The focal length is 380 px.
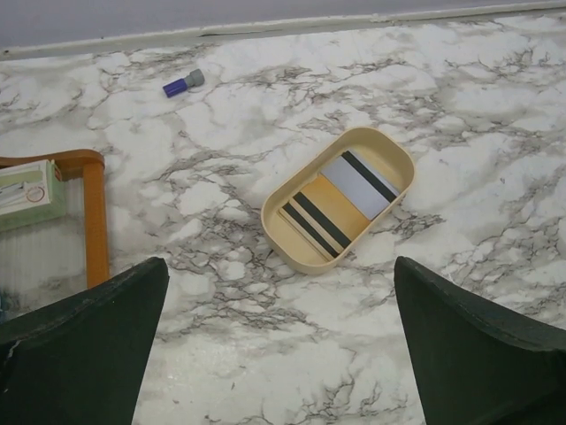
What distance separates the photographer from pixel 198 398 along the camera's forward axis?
1.217ft

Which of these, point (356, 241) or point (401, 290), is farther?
point (356, 241)

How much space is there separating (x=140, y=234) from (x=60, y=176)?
0.354 ft

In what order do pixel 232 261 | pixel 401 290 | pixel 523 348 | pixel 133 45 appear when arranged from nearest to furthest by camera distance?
1. pixel 523 348
2. pixel 401 290
3. pixel 232 261
4. pixel 133 45

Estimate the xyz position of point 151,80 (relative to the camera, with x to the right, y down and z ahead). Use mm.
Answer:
(-179, -181, 531)

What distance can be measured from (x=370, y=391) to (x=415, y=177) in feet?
0.773

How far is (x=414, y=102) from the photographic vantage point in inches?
20.87

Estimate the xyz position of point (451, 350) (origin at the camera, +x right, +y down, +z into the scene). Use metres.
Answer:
(0.042, 0.034, 0.093)

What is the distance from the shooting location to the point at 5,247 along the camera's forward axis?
0.421 m

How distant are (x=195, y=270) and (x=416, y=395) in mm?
265

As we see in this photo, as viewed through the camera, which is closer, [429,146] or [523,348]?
[523,348]

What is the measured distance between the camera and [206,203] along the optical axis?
457 mm

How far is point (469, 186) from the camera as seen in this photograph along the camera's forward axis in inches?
18.77

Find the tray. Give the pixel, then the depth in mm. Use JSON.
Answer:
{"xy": [286, 252], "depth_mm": 396}

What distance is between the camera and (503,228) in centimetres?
45.4

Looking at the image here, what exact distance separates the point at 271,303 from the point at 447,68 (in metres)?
0.429

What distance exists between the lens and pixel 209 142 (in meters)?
0.491

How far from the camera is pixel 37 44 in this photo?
563mm
